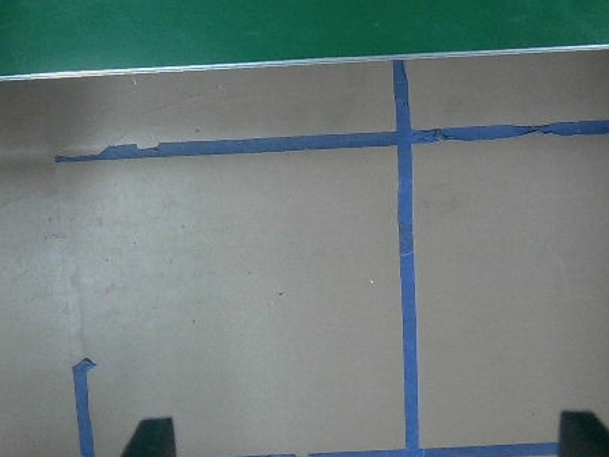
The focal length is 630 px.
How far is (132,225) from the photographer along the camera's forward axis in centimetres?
46.1

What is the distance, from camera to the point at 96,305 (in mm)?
471

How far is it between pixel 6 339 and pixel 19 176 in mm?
123

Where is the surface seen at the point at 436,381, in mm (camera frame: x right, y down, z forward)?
(99, 115, 474)

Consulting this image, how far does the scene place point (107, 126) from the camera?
450mm

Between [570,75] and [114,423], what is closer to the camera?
[570,75]

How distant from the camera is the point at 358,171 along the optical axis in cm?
45.0

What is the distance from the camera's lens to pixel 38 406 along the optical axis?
1.592 ft

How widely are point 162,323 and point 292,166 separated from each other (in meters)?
0.15

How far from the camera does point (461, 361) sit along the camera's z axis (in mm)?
471

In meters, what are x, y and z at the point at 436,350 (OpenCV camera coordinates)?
(0.098, 0.091, 0.470)

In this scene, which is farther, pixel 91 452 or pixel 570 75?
pixel 91 452

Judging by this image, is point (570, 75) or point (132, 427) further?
point (132, 427)

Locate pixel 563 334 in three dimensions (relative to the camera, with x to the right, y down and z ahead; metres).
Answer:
(0.192, 0.078, 0.465)

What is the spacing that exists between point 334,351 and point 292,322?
0.04 meters

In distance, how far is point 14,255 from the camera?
0.47m

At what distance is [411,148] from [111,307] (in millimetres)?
249

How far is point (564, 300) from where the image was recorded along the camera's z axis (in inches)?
18.15

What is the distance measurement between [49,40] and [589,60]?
35.7 centimetres

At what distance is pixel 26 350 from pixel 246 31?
0.29 m

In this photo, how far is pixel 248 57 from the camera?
36.4 centimetres
